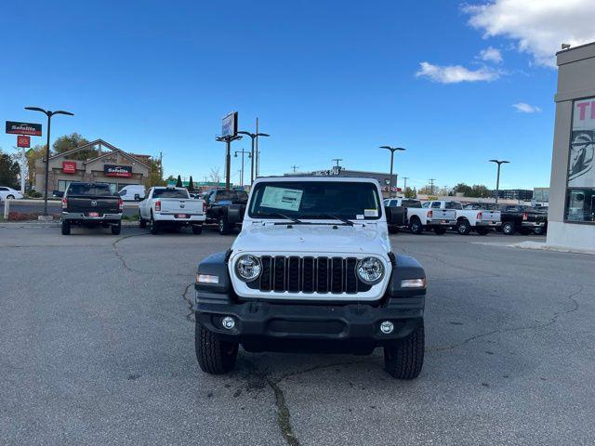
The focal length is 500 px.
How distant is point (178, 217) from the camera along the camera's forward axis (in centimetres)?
1833

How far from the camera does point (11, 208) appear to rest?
3089cm

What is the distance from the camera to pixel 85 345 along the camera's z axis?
17.1 ft

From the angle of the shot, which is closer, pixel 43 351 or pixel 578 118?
pixel 43 351

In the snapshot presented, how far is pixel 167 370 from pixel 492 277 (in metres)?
8.07

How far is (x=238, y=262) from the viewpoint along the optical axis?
4.00 m

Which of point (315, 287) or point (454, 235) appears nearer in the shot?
point (315, 287)

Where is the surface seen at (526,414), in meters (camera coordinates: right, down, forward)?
(1.74, 1.45, 3.76)

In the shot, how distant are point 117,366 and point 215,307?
1.44 meters

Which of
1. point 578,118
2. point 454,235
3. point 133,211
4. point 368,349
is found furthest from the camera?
point 133,211

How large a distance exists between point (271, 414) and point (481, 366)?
7.47 ft

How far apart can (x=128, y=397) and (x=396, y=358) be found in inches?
87.4

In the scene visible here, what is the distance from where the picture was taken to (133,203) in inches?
1900

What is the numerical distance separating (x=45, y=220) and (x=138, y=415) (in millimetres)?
22542

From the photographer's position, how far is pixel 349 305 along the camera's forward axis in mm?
3842

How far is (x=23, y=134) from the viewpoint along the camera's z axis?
30.6 meters

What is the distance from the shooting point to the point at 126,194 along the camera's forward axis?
47.9 m

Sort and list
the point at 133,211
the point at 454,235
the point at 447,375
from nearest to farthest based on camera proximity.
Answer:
the point at 447,375 < the point at 454,235 < the point at 133,211

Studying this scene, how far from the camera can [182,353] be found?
4.99 meters

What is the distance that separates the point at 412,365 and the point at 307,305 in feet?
3.66

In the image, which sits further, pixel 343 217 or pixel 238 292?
pixel 343 217

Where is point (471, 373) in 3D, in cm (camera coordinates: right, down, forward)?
(161, 140, 459)

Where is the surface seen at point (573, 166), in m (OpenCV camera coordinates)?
(10.35, -2.11, 18.62)
